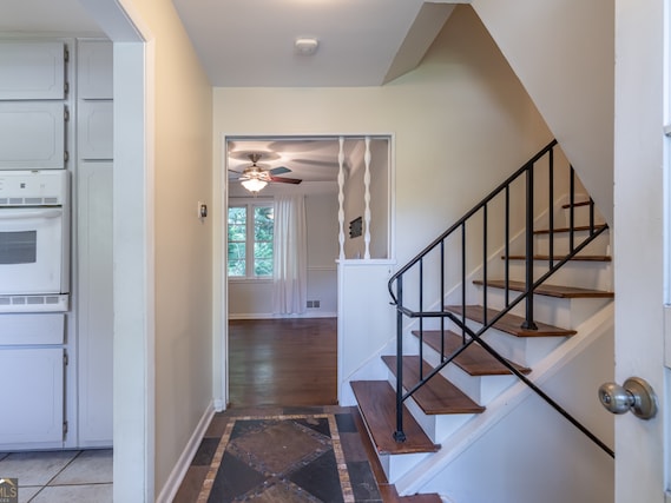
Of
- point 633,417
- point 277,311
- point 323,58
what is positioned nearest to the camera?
point 633,417

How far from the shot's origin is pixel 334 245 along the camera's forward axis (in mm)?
6330

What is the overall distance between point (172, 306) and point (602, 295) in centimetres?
223

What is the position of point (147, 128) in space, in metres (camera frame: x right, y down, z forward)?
(-0.79, -0.52, 1.33)

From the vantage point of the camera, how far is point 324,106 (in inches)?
101

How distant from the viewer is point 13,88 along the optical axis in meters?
1.76

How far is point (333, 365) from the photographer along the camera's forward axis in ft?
11.6

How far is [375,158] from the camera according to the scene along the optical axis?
3298 mm

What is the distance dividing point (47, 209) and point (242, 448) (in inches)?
71.5

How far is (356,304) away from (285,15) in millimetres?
1954

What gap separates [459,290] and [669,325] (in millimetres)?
2227

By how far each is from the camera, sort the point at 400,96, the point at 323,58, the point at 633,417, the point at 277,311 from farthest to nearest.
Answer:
the point at 277,311
the point at 400,96
the point at 323,58
the point at 633,417

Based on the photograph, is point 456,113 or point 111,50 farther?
point 456,113

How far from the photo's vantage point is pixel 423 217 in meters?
2.66

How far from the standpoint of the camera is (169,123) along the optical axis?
159 cm

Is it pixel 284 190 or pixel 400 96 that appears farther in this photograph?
pixel 284 190

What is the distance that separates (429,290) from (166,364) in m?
1.95

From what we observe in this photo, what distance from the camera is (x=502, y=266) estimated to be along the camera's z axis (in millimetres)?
2764

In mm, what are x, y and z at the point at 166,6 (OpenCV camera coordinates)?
(-823, -1194, 1541)

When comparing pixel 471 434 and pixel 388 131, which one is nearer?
pixel 471 434

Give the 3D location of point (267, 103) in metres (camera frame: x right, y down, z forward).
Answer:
(-0.54, -1.17, 2.54)

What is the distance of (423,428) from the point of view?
1.90 meters

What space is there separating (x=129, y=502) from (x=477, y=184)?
290 cm
